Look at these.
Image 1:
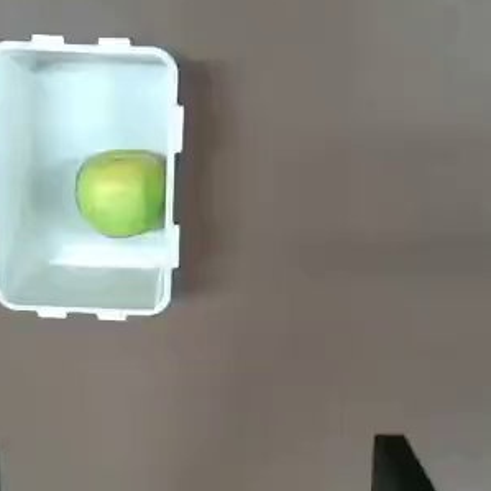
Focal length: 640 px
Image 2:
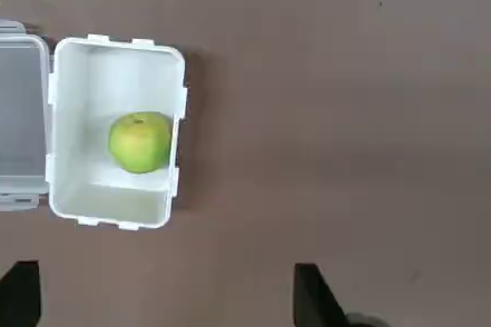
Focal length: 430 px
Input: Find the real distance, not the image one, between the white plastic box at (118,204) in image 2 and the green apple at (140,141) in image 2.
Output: 5 inches
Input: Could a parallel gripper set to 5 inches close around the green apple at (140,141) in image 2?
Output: yep
